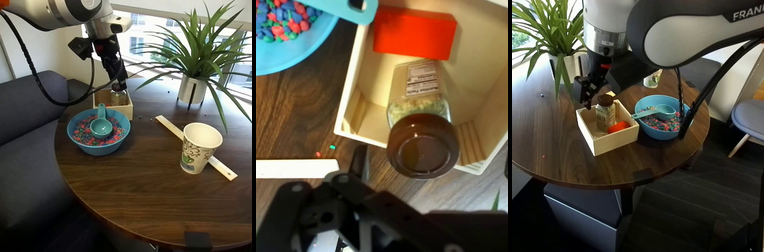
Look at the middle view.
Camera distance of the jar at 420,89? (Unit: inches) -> 7.1
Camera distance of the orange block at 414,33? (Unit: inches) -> 7.6
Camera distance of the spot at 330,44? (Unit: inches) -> 9.1
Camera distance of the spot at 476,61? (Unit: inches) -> 8.8
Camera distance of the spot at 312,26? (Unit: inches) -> 7.1
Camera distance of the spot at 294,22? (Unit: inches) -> 7.1
